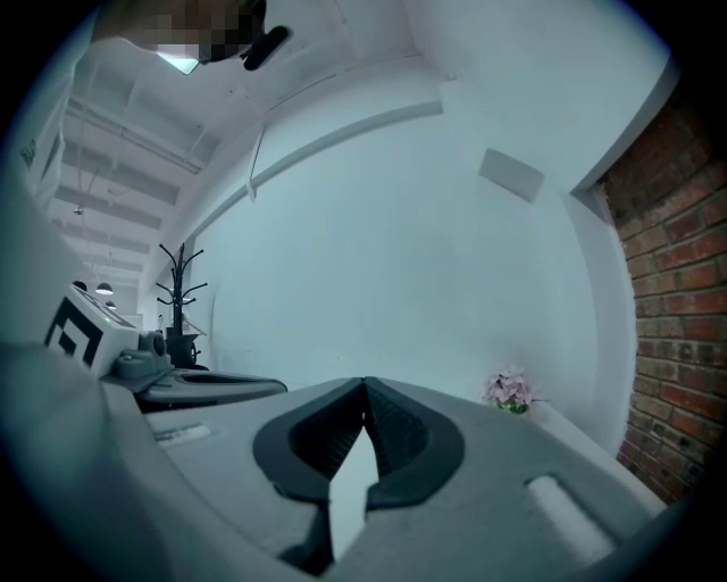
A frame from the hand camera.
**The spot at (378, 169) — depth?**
0.718 m.

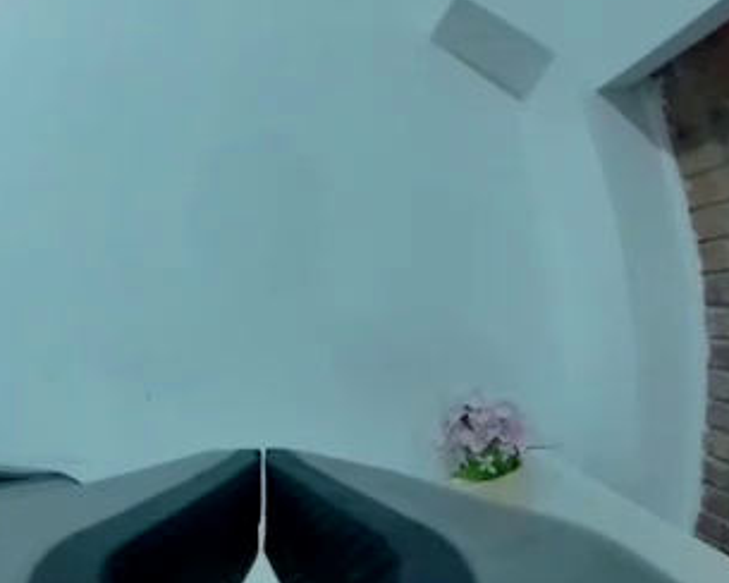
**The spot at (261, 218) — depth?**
0.633 m.

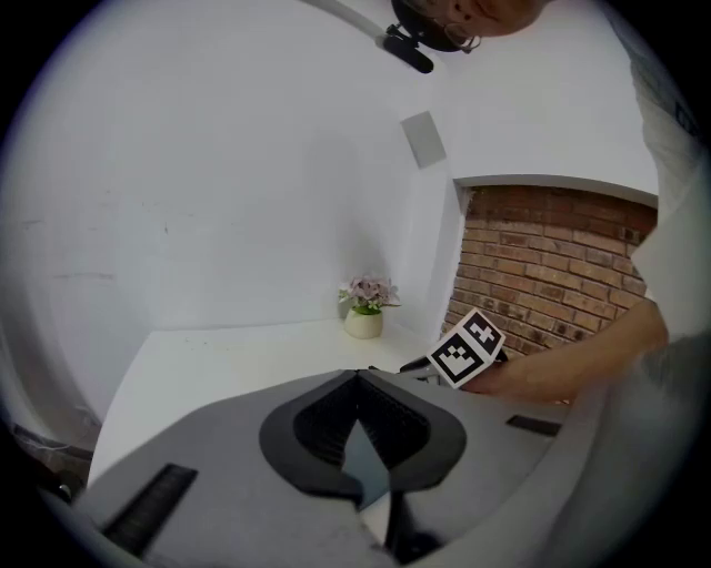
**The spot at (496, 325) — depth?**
0.590 m.

